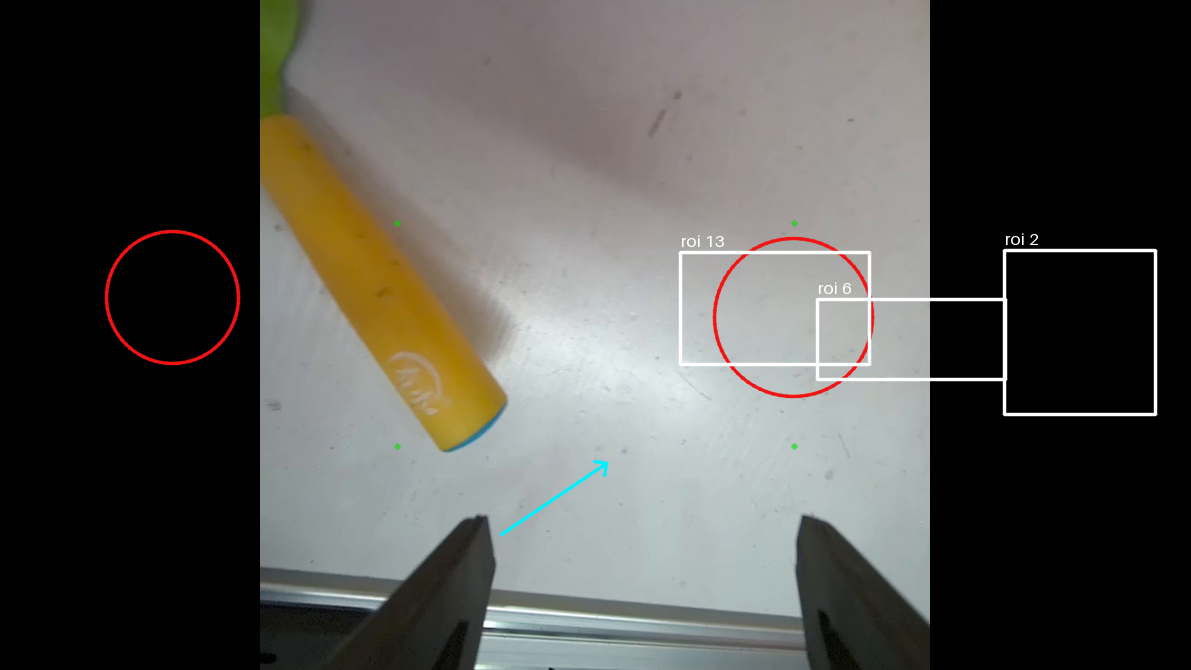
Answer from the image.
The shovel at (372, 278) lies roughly 0.098 meters from the fingertips.
